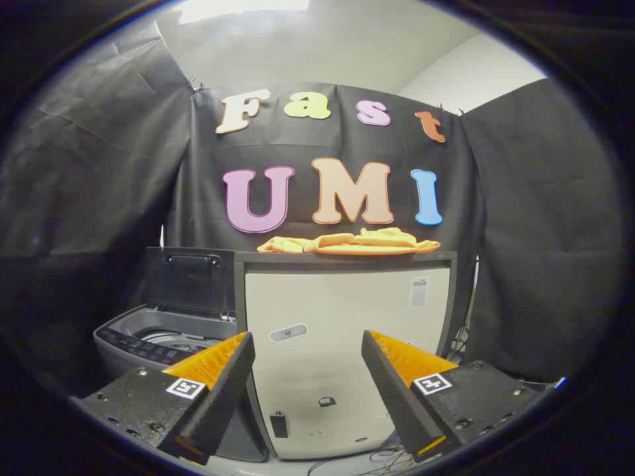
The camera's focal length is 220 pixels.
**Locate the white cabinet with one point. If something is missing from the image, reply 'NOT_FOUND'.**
(346, 357)

